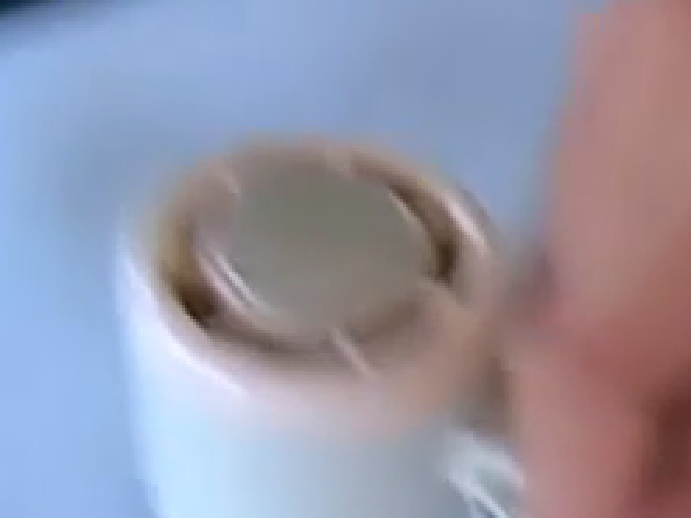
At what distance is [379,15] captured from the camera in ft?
1.101

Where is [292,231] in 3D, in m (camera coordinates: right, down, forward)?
(-0.008, -0.004, 0.255)

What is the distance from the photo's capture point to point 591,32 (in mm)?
255

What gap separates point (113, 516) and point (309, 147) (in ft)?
0.259

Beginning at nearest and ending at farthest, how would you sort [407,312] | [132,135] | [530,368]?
[530,368]
[407,312]
[132,135]

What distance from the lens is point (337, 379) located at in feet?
0.788

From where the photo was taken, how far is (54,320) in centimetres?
31.7

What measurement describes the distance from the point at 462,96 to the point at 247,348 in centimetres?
10.6

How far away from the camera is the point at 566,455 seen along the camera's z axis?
0.222 meters

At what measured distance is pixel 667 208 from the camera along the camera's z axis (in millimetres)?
216

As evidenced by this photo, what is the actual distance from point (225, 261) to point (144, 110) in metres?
0.087

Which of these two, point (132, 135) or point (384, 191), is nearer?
point (384, 191)

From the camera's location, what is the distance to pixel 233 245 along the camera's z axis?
0.252m

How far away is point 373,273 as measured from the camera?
250 millimetres

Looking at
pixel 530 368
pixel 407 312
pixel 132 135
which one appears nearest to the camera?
pixel 530 368

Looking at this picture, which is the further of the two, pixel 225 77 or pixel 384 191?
pixel 225 77

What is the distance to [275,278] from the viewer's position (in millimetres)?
249

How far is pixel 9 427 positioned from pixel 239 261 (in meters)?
0.080

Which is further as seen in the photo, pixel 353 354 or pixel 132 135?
pixel 132 135

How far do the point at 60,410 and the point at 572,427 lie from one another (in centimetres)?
12.0

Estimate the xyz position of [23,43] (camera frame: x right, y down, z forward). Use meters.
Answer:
(-0.061, -0.041, 0.336)

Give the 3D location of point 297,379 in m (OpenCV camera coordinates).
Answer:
(-0.006, 0.017, 0.239)
